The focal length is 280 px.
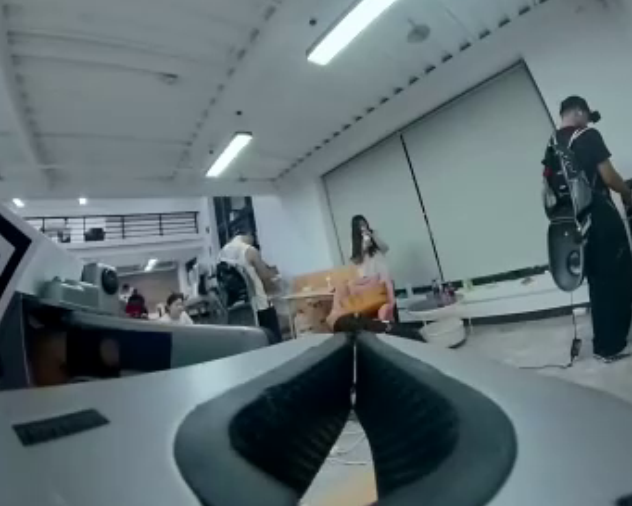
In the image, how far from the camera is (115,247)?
16.312 feet

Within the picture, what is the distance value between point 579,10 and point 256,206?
6238 millimetres

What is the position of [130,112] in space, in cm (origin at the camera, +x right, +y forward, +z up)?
(-210.7, 261.5, 144.7)

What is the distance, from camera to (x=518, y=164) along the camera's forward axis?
8.072ft

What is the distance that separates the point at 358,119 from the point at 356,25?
2.363 metres

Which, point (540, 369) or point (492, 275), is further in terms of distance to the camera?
point (492, 275)

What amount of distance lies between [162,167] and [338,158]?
2.850 m

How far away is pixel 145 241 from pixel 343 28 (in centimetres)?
521.8

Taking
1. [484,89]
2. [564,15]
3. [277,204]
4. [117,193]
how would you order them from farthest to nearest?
1. [277,204]
2. [117,193]
3. [484,89]
4. [564,15]

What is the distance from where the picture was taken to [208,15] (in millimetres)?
1643

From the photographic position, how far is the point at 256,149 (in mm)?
4152

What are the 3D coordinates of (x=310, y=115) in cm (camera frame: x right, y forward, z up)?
(-10.9, 347.0, 182.2)

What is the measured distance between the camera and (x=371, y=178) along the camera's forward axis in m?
4.142

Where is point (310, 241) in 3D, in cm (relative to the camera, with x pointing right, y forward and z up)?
(-10.4, 516.8, 19.6)

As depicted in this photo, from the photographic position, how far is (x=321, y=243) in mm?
4937

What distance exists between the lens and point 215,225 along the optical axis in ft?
17.736

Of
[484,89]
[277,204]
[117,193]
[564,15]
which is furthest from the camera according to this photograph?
[277,204]

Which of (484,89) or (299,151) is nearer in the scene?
(484,89)

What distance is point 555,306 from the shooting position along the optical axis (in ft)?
7.425

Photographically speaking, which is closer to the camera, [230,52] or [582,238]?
[582,238]

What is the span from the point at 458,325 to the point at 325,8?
318.1 cm

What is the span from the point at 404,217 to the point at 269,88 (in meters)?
2.452

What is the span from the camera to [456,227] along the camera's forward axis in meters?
3.190
